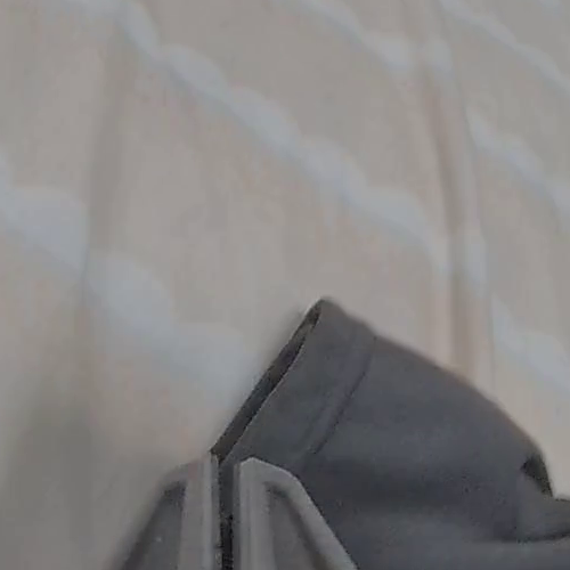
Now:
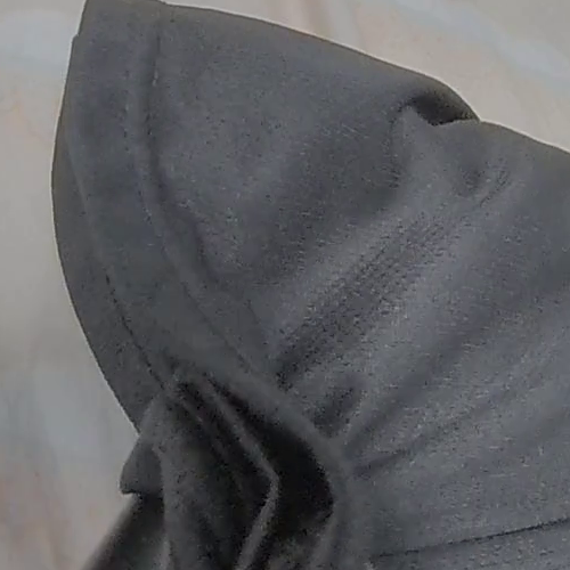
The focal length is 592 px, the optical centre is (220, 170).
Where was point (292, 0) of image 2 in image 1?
[445, 354]
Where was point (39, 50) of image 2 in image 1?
[215, 372]
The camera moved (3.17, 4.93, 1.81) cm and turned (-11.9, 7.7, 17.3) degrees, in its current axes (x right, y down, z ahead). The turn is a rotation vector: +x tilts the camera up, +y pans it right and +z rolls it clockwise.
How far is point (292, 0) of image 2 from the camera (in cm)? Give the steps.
In image 1: (445, 354)
Lens distortion: too large to triangulate
Depth by eye ≈ 16.2 cm
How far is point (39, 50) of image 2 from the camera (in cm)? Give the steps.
In image 1: (215, 372)
Lens distortion: too large to triangulate
Depth by eye ≈ 13.3 cm
